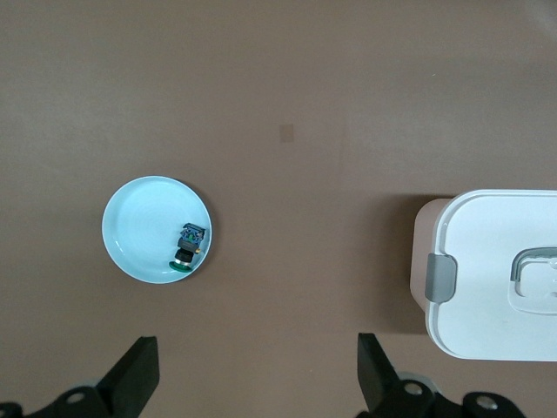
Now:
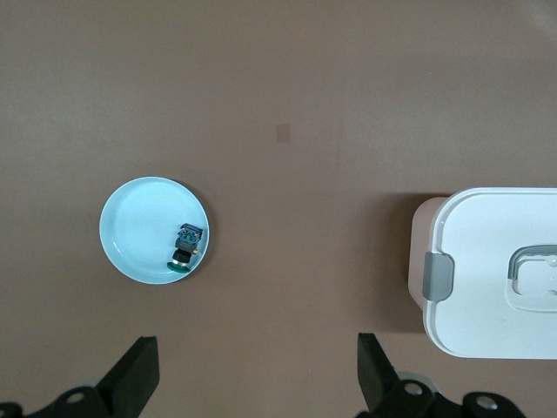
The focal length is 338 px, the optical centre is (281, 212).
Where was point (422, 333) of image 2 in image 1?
[424, 334]
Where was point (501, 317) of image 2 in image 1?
[503, 319]
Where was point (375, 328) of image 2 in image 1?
[376, 329]
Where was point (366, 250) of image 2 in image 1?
[369, 251]
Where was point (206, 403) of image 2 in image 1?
[207, 403]
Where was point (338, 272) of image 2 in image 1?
[341, 272]
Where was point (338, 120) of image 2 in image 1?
[342, 121]
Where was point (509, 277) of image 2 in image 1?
[512, 279]
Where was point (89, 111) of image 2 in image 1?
[92, 109]
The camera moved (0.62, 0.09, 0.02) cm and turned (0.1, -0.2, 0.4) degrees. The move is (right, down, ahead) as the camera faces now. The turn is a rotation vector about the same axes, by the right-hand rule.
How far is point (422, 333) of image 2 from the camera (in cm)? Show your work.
Same point in image 1: (424, 334)
Lens distortion: small
Without the rotation = (424, 334) rotated by (-0.1, 0.2, -0.4) degrees = (426, 334)
Shift in x = 426 - 422 = 4 px, too small to triangulate
Depth: about 61.4 cm
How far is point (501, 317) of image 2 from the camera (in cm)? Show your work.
Same point in image 1: (503, 319)
Lens distortion: small
Without the rotation = (503, 319) rotated by (-0.1, 0.2, -0.4) degrees = (506, 318)
Shift in x = 506 - 501 = 5 px, too small to triangulate
Depth: about 45.6 cm
